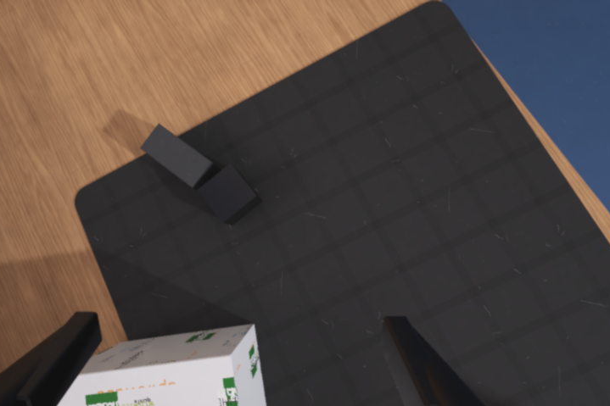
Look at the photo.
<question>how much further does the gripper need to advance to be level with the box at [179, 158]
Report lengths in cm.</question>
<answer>Approx. 24.0 cm</answer>
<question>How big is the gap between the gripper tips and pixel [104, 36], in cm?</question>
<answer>Approx. 41.8 cm</answer>
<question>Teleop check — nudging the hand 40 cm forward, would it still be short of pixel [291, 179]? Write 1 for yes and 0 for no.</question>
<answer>0</answer>
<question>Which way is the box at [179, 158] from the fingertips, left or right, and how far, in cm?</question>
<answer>8.1 cm left</answer>
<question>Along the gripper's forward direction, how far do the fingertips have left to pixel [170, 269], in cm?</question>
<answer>Approx. 23.0 cm</answer>
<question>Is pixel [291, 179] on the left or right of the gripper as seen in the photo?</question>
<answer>Right</answer>
